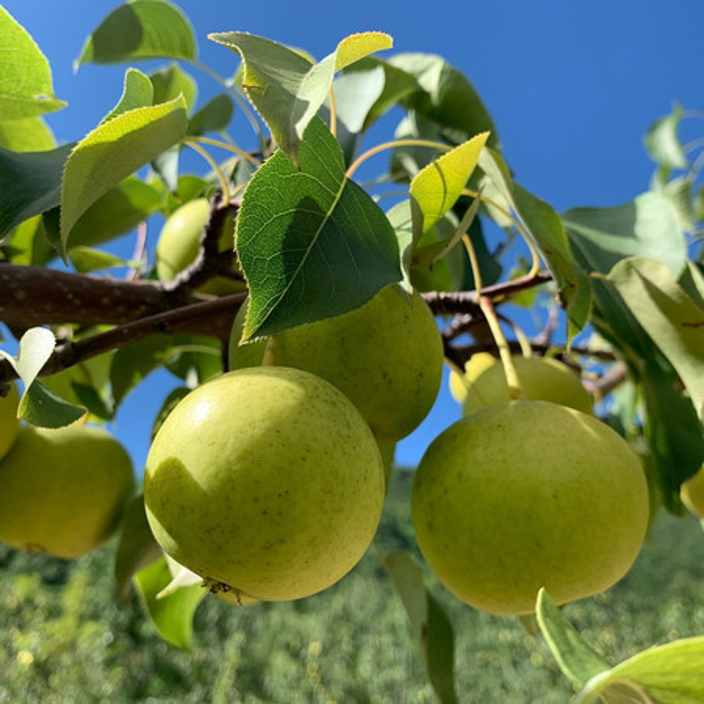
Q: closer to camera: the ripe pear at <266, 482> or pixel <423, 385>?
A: The ripe pear at <266, 482>.
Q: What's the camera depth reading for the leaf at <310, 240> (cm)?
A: Approx. 29.7 centimetres.
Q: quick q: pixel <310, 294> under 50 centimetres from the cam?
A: Yes.
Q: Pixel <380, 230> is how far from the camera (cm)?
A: Approx. 31.6 centimetres.
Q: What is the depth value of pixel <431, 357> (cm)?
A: Approx. 35.4 centimetres.
